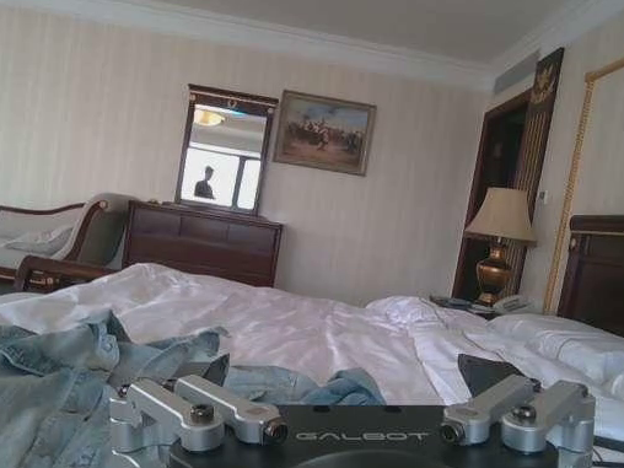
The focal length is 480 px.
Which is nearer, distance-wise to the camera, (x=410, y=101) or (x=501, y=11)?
(x=501, y=11)

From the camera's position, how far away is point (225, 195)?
406.5cm

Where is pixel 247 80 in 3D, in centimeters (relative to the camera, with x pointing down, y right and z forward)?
(-128.1, -53.5, 406.5)

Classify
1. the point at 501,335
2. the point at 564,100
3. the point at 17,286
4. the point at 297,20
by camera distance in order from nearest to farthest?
the point at 501,335, the point at 17,286, the point at 564,100, the point at 297,20

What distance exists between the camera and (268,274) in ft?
11.994

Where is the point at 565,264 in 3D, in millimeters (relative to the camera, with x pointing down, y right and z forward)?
(165, 1365, 2538)

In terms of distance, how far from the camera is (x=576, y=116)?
2.718m

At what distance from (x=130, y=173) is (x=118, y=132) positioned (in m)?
0.355

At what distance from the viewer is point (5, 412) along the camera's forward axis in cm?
64.1

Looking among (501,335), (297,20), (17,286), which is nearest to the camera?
(501,335)

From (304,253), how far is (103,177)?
178.3 centimetres

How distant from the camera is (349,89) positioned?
4.106 metres

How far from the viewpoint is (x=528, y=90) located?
132.50 inches

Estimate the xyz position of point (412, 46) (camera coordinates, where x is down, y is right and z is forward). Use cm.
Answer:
(-155.0, 82.7, 398.8)

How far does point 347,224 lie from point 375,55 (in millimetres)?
1444

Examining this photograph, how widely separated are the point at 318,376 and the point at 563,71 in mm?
2773

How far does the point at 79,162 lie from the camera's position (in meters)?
4.023

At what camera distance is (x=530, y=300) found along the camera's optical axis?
261.9 cm

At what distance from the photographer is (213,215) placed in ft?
11.909

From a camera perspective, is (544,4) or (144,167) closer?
(544,4)

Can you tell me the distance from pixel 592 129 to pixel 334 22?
2.111m

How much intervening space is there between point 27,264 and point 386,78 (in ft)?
10.200

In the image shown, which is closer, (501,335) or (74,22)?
(501,335)
